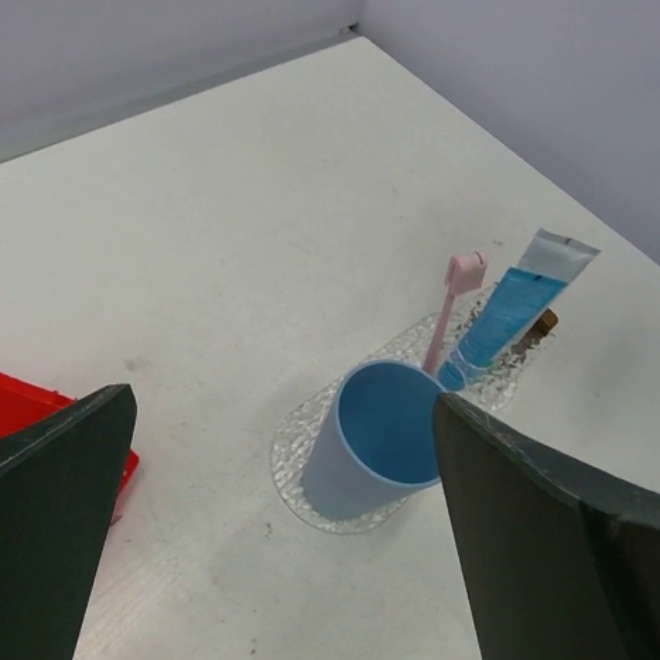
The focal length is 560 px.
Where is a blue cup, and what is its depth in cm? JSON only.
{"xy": [351, 462], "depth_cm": 33.0}
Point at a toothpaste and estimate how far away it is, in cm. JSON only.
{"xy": [551, 262], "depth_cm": 42.7}
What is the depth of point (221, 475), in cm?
43.5
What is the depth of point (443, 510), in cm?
46.6
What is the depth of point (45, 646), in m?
0.101
